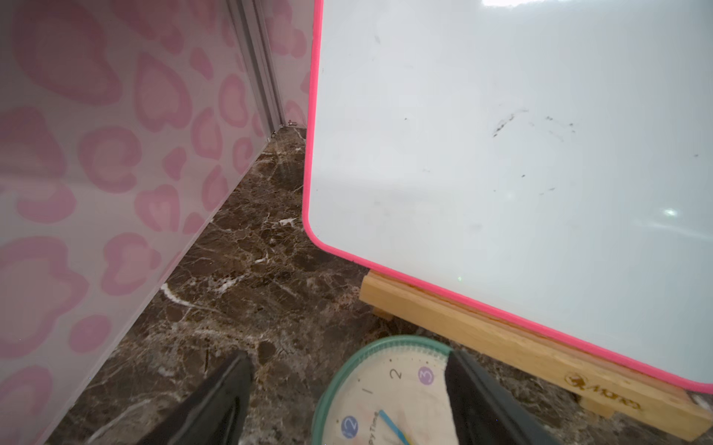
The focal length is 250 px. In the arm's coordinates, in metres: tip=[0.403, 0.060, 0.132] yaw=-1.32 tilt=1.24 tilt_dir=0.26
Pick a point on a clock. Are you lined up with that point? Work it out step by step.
Clock: at (385, 408)
Going straight down, the gripper lands at: (355, 408)
Offset right in the picture ≈ 0.019 m
Offset up in the picture ≈ 0.000 m
Picture right, in the arm's axes = (cos(yaw), sin(yaw)) = (cos(-1.32), sin(-1.32)) = (0.248, -0.969)
Picture up, in the arm's axes = (-sin(yaw), cos(yaw)) = (0.969, 0.248)
Move = offset right × picture right + offset up × picture up = 0.019 × (0.248, -0.969) + 0.000 × (0.969, 0.248) = (0.005, -0.018) m
Goal = tip + move = (0.403, 0.060) + (0.005, -0.018) = (0.408, 0.042) m
Distance to move = √(0.005² + (-0.018)²) = 0.019 m
Lined up (within 0.02 m)? 0.019 < 0.02, so yes
